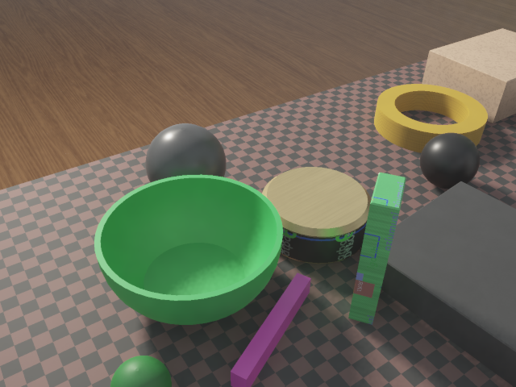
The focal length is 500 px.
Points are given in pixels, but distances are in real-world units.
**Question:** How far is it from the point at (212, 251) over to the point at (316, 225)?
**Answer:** 7.9 cm

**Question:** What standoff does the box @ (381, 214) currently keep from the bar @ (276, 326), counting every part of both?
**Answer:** 3.0 cm

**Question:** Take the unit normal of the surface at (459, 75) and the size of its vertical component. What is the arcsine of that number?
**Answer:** 0 degrees

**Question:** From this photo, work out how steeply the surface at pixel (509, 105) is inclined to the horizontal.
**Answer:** 90 degrees

